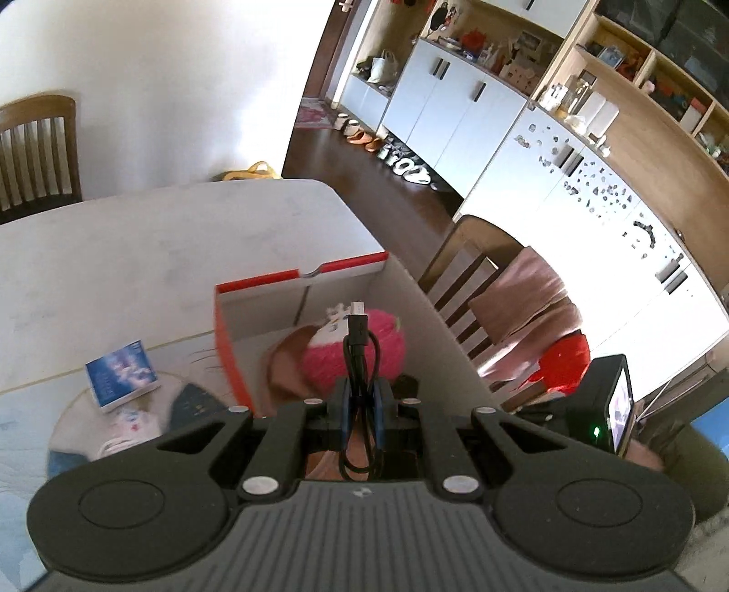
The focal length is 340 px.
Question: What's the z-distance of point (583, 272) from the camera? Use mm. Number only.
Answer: 1544

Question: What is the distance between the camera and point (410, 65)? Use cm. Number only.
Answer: 201.6

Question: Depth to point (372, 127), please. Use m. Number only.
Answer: 2.517

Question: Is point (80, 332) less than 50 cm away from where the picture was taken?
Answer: yep

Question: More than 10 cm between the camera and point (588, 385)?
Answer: yep

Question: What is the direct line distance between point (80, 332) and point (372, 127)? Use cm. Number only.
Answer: 269.0

